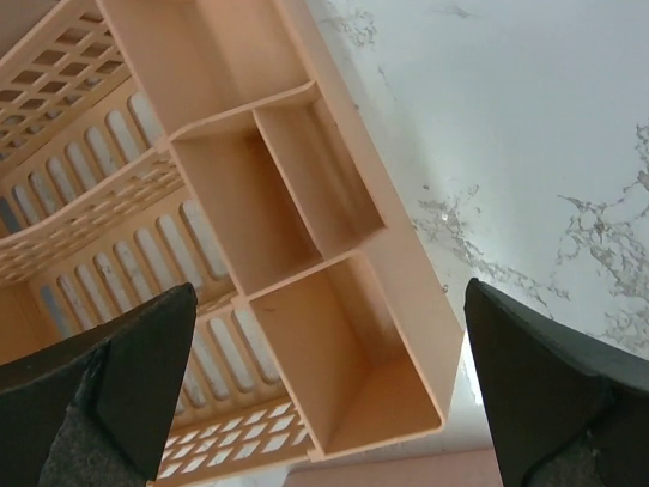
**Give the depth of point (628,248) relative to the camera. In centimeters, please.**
23.1 centimeters

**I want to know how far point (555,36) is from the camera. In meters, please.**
0.223 meters

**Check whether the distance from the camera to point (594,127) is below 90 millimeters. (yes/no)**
no

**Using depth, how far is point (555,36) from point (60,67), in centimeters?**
26.4 centimeters

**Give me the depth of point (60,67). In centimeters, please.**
26.2 centimeters

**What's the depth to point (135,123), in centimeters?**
31.8 centimeters

